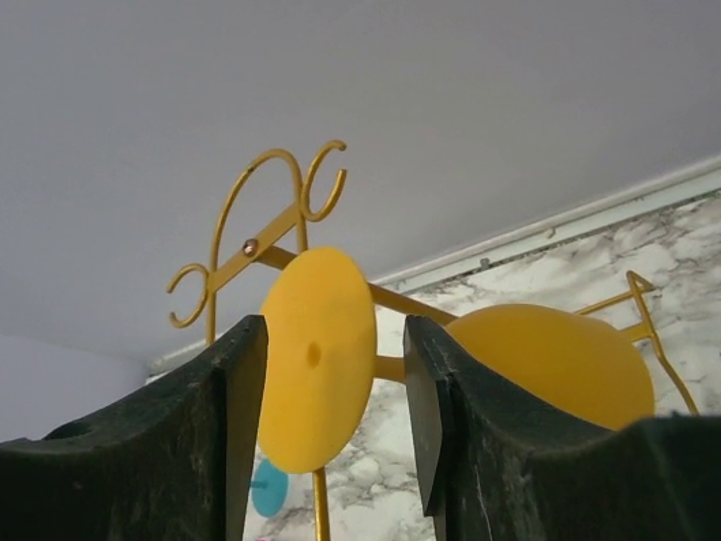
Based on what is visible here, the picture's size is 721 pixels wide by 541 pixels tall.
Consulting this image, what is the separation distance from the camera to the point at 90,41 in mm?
351

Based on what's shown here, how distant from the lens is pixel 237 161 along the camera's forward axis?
0.47 meters

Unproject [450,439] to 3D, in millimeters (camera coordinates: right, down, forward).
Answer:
(14, 26, 83)

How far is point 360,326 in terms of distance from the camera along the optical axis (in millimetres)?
162

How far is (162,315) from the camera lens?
0.84m

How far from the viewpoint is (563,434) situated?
69mm

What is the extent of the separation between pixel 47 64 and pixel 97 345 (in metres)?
0.75

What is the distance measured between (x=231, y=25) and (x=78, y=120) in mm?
172

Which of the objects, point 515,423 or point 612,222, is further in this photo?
point 612,222

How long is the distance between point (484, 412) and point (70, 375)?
3.606ft

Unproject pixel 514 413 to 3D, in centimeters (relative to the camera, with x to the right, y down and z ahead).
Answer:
(2.3, 2.1, 8.0)

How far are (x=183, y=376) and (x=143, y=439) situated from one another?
31mm

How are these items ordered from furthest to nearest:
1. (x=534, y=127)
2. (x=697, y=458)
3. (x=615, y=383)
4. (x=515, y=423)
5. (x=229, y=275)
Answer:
1. (x=534, y=127)
2. (x=229, y=275)
3. (x=615, y=383)
4. (x=515, y=423)
5. (x=697, y=458)

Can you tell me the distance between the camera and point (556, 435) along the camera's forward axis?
0.225ft

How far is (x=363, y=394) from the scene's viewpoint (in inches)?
6.03

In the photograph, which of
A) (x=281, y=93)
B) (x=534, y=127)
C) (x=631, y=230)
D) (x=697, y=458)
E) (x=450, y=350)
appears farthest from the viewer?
(x=631, y=230)

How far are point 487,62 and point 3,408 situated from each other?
971 millimetres

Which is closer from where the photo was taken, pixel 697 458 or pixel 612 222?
pixel 697 458

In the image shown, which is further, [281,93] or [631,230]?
[631,230]

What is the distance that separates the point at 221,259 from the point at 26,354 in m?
0.56

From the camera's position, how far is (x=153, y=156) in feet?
1.53

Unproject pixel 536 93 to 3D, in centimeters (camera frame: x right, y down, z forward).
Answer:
(12.9, -13.0, 38.9)

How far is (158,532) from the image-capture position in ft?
0.22
